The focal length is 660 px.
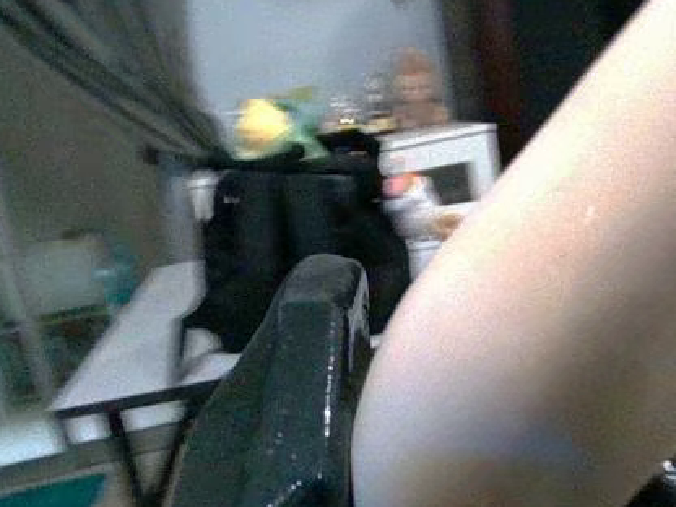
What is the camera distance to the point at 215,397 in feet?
0.227

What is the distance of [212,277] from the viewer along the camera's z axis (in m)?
0.862

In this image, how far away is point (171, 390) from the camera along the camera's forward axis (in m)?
0.854

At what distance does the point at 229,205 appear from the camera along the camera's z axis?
827mm

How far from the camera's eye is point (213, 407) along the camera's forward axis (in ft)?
0.221

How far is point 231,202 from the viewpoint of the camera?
0.823 m

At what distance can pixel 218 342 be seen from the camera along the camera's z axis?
2.879 ft

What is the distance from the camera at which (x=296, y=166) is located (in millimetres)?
819

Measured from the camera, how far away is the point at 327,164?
819mm
